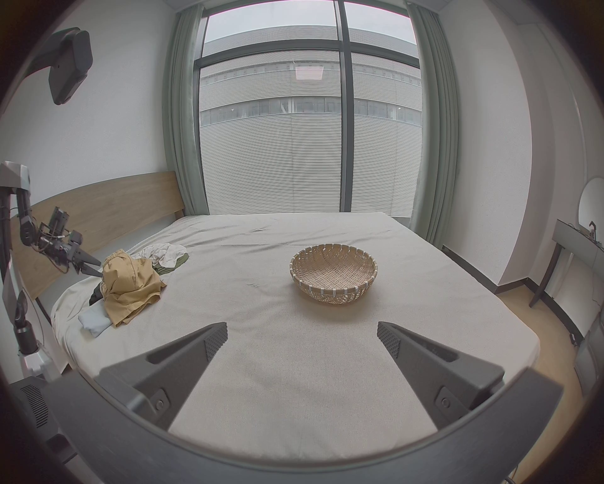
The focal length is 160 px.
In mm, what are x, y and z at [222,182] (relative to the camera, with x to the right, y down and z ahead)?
(-765, -580, 1426)

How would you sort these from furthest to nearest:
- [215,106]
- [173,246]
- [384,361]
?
[215,106] → [173,246] → [384,361]

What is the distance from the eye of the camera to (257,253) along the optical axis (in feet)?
2.40

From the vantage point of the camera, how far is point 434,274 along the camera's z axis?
520 millimetres

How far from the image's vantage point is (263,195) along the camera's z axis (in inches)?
58.26

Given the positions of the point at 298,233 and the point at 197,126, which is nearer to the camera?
the point at 298,233

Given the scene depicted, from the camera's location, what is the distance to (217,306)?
0.44m

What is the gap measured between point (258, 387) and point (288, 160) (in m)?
1.52

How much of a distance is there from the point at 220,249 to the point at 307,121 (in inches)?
50.45

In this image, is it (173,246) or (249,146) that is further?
(249,146)

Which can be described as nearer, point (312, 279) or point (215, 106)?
point (312, 279)

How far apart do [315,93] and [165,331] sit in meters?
1.82

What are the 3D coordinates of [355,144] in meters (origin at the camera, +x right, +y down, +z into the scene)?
(0.457, -0.828, 1.211)

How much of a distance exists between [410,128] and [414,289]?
1.47 metres

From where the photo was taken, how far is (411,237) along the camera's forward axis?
0.87m

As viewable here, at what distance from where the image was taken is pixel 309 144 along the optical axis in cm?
131.6

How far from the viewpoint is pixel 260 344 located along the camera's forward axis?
33.3 cm

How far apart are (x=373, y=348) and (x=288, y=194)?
138.9 centimetres

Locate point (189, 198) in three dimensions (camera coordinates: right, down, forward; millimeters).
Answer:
(-1086, -433, 1361)

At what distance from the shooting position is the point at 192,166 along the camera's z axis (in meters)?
1.23

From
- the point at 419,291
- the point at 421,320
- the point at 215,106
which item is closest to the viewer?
the point at 421,320

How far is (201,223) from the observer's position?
3.907ft

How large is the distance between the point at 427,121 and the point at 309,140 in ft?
3.54
